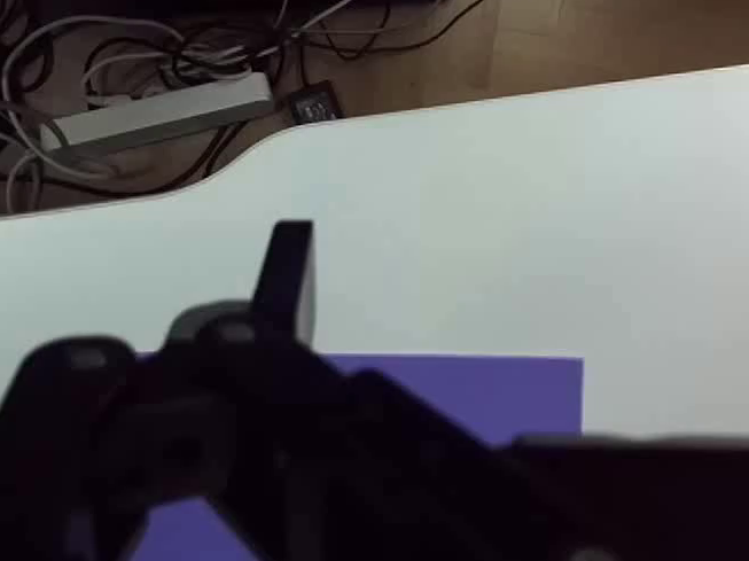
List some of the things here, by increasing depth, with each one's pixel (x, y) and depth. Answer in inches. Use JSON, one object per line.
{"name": "white power strip", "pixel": [172, 114], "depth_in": 45.8}
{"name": "black power adapter", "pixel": [318, 102], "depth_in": 47.3}

